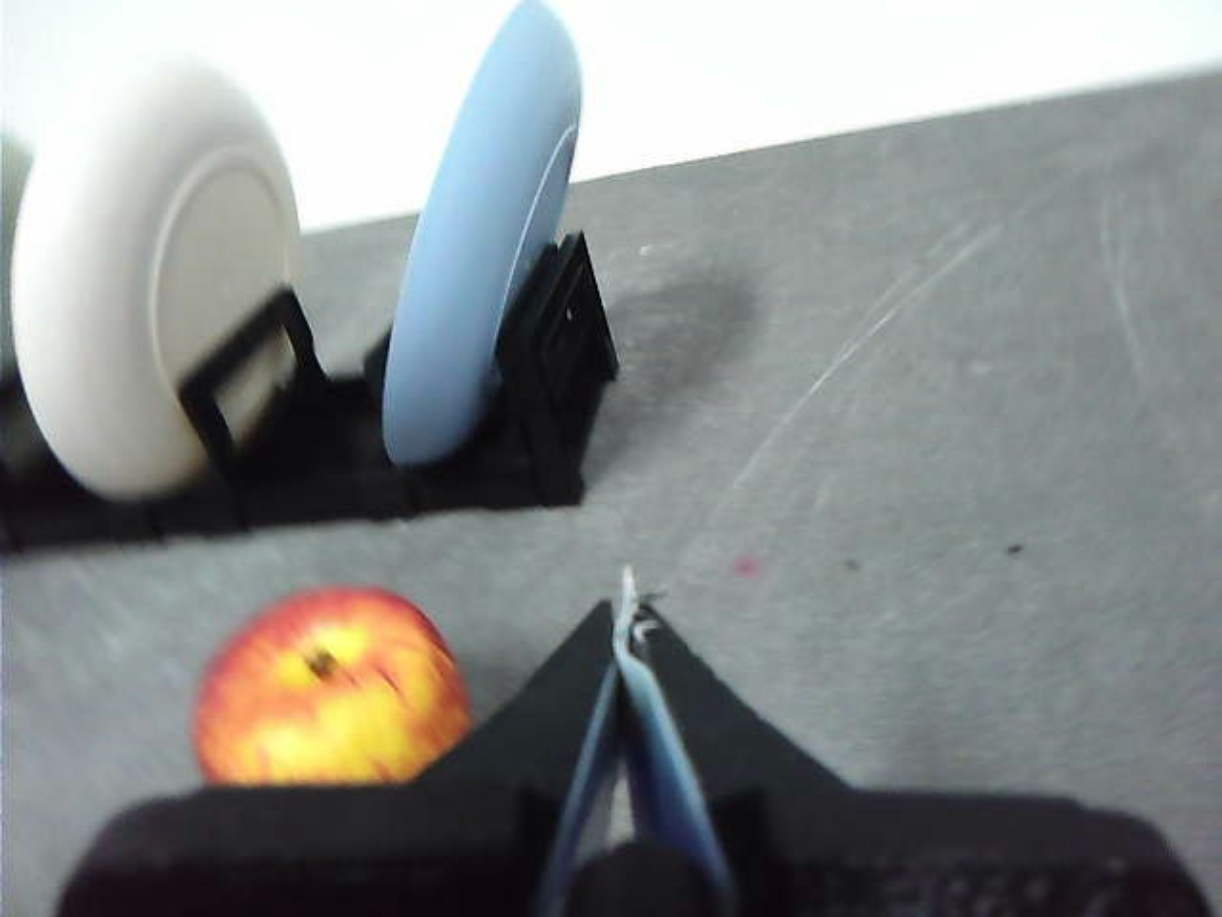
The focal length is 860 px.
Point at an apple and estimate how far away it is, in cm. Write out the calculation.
Position in the image: (329, 684)
Edge pixels: (202, 688), (463, 683)
Apparent span = sqrt((463 - 202)^2 + (688 - 683)^2) = 261 px
True span: about 6.9 cm
Depth = focal length * true span / apparent span = 860 * 6.9 / 261 = 22.7 cm
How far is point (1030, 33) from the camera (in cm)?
64.7
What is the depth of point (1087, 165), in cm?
53.4
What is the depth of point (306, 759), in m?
0.21
